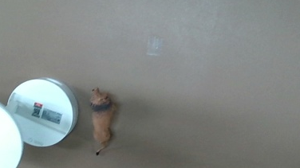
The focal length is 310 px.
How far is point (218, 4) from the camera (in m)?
0.492
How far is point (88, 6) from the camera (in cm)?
51.5
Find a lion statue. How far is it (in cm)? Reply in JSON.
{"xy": [102, 120], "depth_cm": 48.7}
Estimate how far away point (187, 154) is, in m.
0.539
